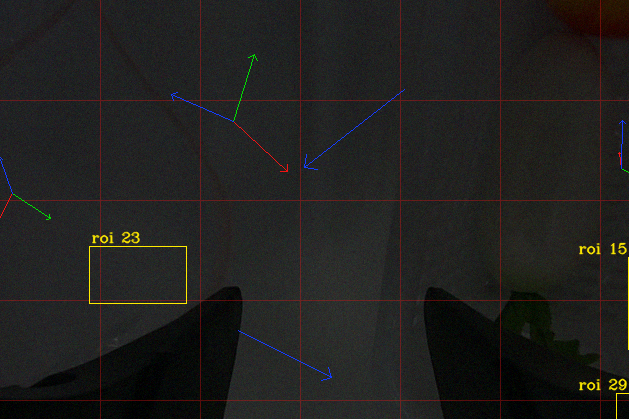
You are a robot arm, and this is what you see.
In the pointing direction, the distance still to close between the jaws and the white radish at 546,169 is 2.9 in.
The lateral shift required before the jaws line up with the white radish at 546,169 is 3.9 in to the right.
